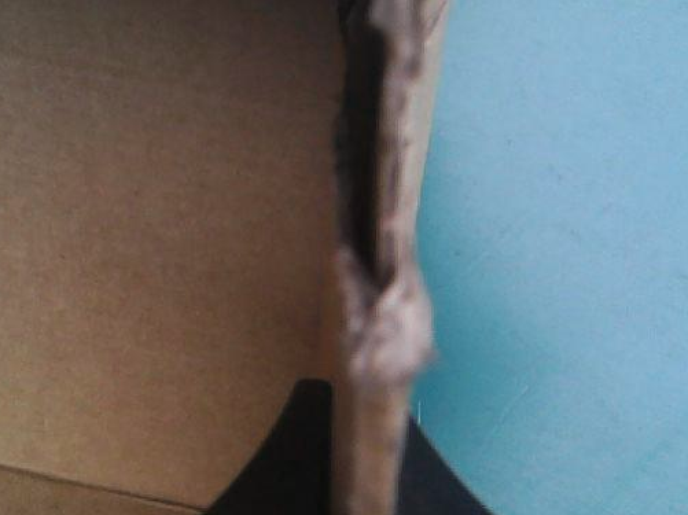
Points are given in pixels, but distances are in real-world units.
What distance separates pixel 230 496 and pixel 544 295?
0.513ft

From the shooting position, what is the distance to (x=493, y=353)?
218 mm

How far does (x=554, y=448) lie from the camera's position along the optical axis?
8.82 inches

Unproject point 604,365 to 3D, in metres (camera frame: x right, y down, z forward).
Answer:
(0.085, 0.035, 0.222)

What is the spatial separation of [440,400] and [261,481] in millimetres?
143

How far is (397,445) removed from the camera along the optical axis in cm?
9.5

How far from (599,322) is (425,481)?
152 millimetres

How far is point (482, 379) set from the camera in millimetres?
219

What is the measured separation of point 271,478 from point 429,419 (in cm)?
14.2

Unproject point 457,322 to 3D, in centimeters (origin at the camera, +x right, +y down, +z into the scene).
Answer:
(3.6, 2.1, 21.6)

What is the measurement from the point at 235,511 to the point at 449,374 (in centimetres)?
14.9

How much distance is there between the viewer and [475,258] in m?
0.214

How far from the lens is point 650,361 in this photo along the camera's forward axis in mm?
223

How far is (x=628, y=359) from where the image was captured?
0.730 feet

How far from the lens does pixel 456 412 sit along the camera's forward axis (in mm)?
221

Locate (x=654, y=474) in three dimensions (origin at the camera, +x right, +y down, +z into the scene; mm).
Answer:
(101, 71, 224)

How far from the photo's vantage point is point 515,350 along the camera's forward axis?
219 millimetres
